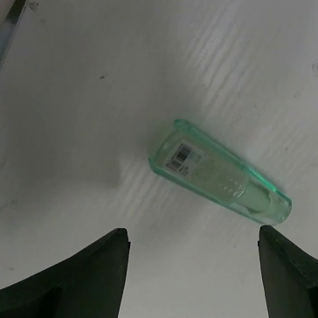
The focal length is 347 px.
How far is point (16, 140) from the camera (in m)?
0.15
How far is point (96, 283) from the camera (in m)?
0.11
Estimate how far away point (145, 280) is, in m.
0.20
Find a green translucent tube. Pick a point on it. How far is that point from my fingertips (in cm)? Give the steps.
Where the fingertips would meet: pixel (193, 236), depth ≈ 14.9 cm
Green translucent tube: pixel (219, 173), depth ≈ 16.9 cm
Forward = object depth - fingertip depth = 16.9 - 14.9 = 2.0 cm
Right of the fingertips ≈ 1.2 cm
Down from the fingertips ≈ -2.8 cm
Straight-line distance = √(forward² + right² + down²) = √(2.0² + 1.2² + (-2.8)²) = 3.6 cm
